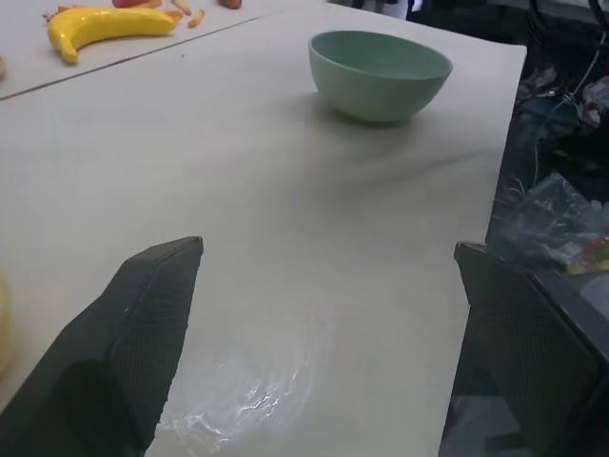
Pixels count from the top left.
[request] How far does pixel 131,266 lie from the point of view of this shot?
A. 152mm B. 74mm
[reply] B
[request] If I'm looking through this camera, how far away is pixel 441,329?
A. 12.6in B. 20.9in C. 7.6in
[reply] C
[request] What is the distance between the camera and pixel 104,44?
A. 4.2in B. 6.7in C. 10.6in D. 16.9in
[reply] D
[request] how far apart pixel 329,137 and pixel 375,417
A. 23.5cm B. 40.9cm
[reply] A
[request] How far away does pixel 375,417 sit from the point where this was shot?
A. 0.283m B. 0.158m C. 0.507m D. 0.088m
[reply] B
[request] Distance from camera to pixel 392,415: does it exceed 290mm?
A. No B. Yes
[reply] A
